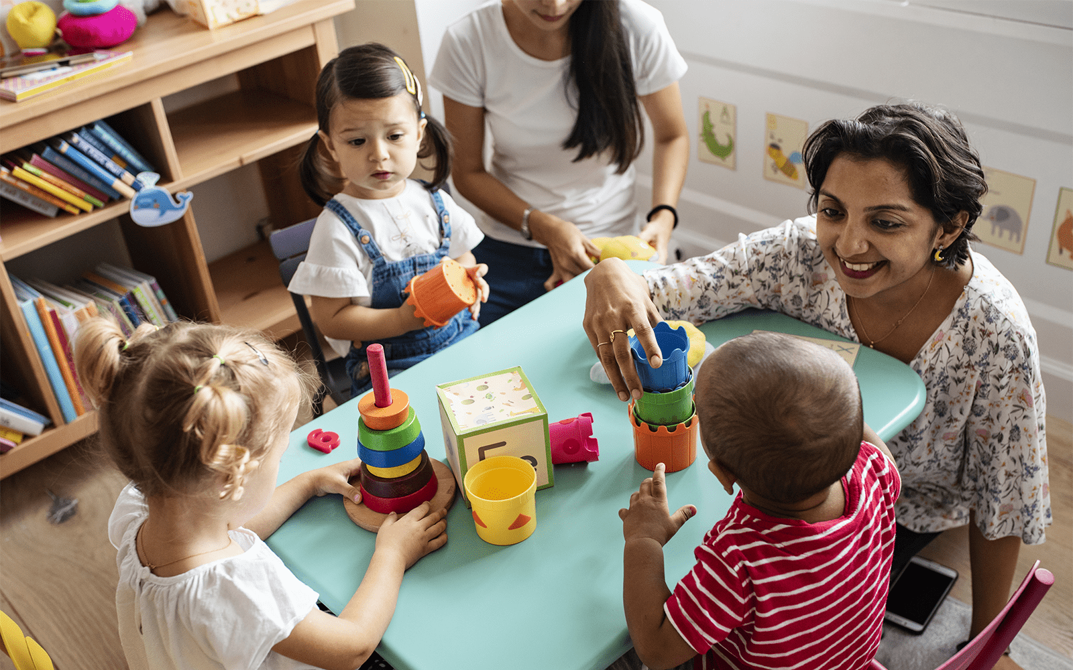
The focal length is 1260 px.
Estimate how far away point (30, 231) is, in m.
2.099
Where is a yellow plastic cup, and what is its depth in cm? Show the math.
Pixel: (502, 498)
Edge pixels: (497, 455), (509, 544)
Size in pixels = sqrt((509 - 497)^2 + (544 - 455)^2) = 90 px
True size ≈ 9.0 cm
Depth = focal length * true size / size in pixels = 1260 * 9.0 / 90 = 126.0 cm
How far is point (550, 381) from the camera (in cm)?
150.8
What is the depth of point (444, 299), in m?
1.606
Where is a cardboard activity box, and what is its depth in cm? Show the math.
Pixel: (495, 423)
Edge pixels: (436, 392), (550, 453)
Size in pixels = sqrt((550 - 436)^2 + (453 - 392)^2) = 129 px
True size ≈ 13.6 cm
Depth = focal length * true size / size in pixels = 1260 * 13.6 / 129 = 132.8 cm
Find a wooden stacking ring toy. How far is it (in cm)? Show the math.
Pixel: (393, 455)
Edge pixels: (375, 342), (402, 512)
Size in pixels = sqrt((402 - 375)^2 + (512 - 342)^2) = 172 px
True size ≈ 17.8 cm
Depth = focal length * true size / size in pixels = 1260 * 17.8 / 172 = 130.4 cm
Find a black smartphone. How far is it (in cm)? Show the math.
Pixel: (919, 594)
Edge pixels: (897, 624), (941, 564)
Size in pixels = sqrt((941 - 897)^2 + (624 - 564)^2) = 74 px
True size ≈ 11.0 cm
Depth = focal length * true size / size in pixels = 1260 * 11.0 / 74 = 187.3 cm
